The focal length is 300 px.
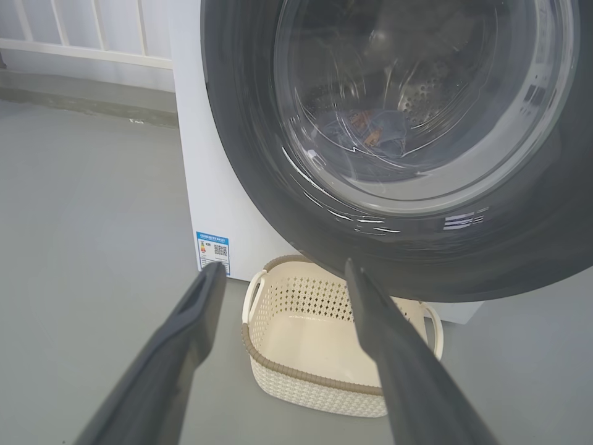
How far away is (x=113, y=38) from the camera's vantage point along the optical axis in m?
1.02

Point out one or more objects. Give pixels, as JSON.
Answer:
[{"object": "perforated steel drum", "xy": [424, 99]}]

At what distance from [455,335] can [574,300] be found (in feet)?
1.24

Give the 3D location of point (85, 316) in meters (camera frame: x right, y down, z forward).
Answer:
(-0.388, 0.173, 0.541)

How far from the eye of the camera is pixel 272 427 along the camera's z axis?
0.44 m

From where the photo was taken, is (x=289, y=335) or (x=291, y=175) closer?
(x=291, y=175)

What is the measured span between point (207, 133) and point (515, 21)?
40.6cm

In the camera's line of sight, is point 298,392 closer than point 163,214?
Yes

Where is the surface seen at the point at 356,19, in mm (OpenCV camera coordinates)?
(72, -245, 349)

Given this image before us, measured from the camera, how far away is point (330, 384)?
358 mm

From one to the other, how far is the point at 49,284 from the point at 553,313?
1086mm

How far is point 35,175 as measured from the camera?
809mm

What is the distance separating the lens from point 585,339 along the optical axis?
2.028 feet

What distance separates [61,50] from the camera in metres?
1.05

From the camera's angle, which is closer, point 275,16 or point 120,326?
point 275,16

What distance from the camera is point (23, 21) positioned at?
0.99 m

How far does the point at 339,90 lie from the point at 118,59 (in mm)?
1051

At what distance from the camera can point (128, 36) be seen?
1011mm
